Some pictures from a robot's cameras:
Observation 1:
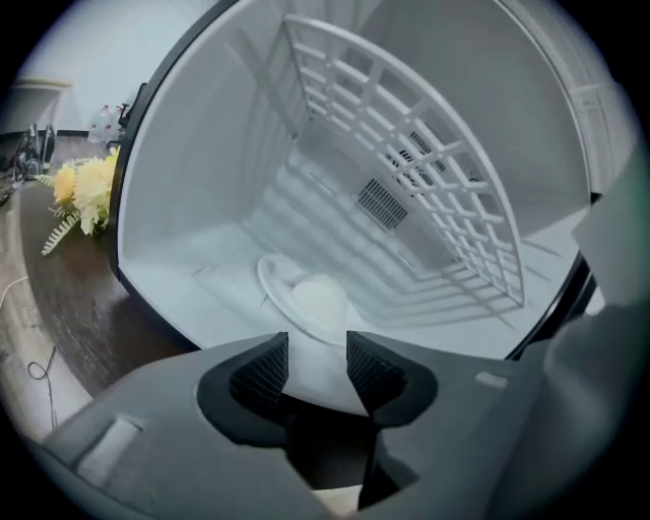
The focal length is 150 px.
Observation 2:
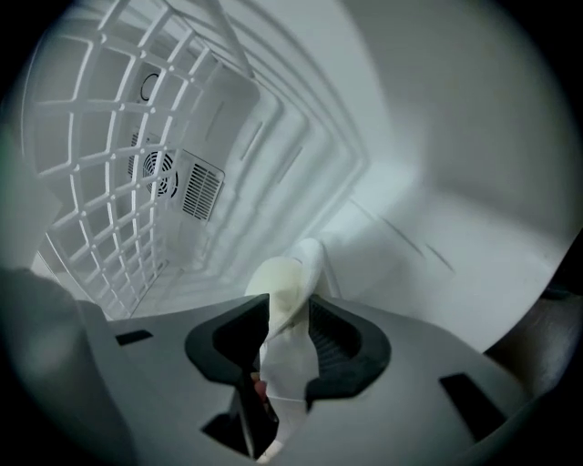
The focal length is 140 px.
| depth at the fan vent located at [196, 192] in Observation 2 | 19.4 cm. |
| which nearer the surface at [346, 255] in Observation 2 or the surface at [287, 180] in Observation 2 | The surface at [346, 255] in Observation 2. |
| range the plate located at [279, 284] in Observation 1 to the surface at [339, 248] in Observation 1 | 13.6 cm. |
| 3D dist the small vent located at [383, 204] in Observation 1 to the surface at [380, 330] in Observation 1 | 25.2 cm. |
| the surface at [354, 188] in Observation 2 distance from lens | 15.2 cm. |
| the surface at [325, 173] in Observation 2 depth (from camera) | 18.1 cm. |
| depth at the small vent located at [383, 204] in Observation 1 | 25.0 cm. |
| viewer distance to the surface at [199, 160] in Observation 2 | 16.9 cm. |
